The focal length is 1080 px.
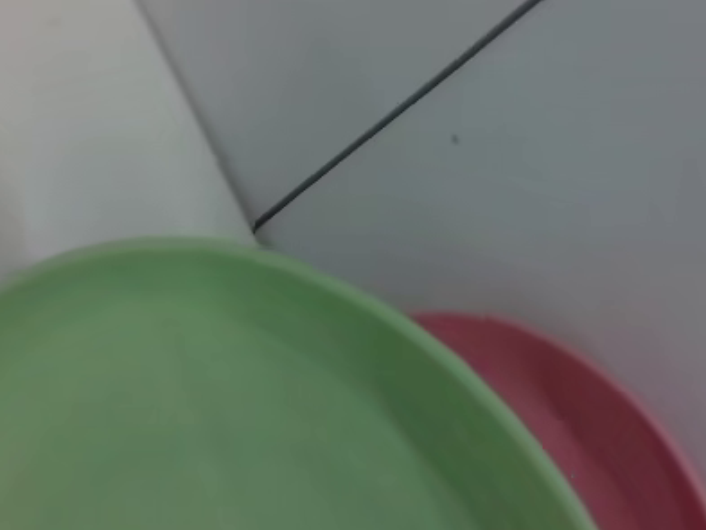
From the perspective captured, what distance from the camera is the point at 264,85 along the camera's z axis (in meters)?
0.527

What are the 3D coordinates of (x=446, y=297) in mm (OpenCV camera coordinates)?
(42, 14, 485)

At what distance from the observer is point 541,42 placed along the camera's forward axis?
42.1 centimetres

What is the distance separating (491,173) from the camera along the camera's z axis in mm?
452

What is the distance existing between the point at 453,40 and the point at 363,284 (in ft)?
0.424

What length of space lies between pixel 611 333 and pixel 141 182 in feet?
0.768

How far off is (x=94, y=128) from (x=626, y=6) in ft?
0.844

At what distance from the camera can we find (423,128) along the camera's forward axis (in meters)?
0.470

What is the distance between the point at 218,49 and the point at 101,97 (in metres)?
0.062

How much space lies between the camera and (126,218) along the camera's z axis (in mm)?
510

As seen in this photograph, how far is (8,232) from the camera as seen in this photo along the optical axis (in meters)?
0.464

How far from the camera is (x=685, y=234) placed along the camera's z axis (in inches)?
15.77

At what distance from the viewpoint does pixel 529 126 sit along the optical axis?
1.425 feet

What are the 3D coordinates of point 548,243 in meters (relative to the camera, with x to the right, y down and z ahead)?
(0.080, -0.009, 0.441)

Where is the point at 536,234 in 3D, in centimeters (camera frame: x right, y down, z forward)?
(7.5, -1.3, 44.4)

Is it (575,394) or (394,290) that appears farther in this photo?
(394,290)

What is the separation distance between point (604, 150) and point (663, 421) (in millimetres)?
109

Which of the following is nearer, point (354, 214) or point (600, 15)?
point (600, 15)

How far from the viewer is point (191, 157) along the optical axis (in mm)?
550

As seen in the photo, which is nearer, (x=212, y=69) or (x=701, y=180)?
(x=701, y=180)

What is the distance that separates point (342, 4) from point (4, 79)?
15.7 centimetres
